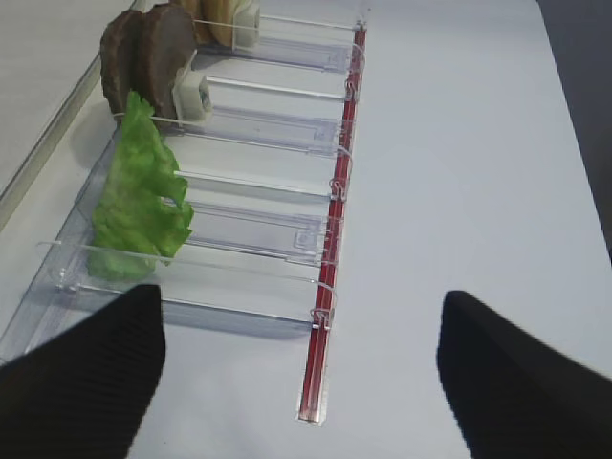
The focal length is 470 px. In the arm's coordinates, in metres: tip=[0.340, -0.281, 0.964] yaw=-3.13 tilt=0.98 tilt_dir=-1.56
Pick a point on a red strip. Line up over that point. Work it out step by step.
Red strip: pixel (330, 282)
Where the gripper would land: (303, 431)
Offset right in the picture ≈ 0.017 m
Offset up in the picture ≈ 0.093 m
Picture right, in the arm's axes = (cos(yaw), sin(yaw)) = (cos(-3.13), sin(-3.13)) = (-1.000, -0.012)
Picture up, in the arm's axes = (-sin(yaw), cos(yaw)) = (0.012, -1.000)
Move = offset right * picture right + offset up * picture up = 0.017 * (-1.000, -0.012) + 0.093 * (0.012, -1.000) = (-0.016, -0.093) m
Target = tip + move = (0.340, -0.281) + (-0.016, -0.093) = (0.324, -0.374) m
Distance to move = sqrt((-0.016)^2 + (-0.093)^2) = 0.094 m
Already lined up (within 0.02 m)? 0.094 >= 0.02, so no
